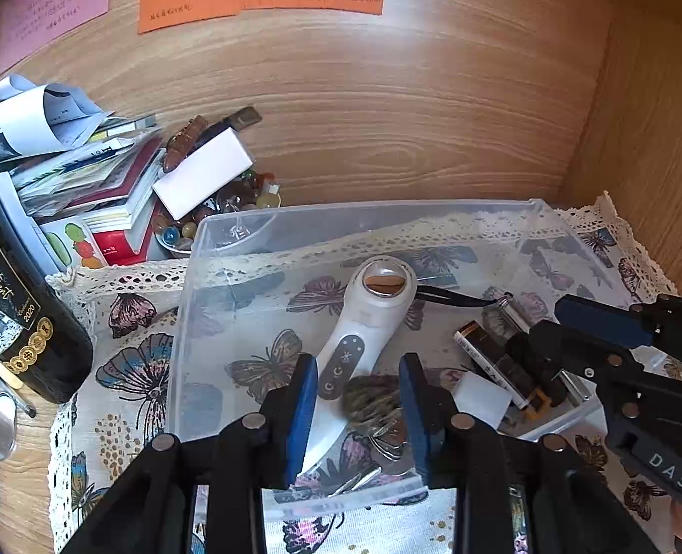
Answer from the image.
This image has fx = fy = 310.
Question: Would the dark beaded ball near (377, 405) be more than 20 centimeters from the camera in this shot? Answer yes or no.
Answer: No

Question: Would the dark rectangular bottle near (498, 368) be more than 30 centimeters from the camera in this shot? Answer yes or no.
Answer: No

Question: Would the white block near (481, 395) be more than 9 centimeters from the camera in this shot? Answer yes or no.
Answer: Yes

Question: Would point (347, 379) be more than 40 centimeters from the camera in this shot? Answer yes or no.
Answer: No

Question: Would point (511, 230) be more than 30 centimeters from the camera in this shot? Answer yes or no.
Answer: No

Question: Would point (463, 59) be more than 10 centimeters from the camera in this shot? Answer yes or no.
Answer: Yes

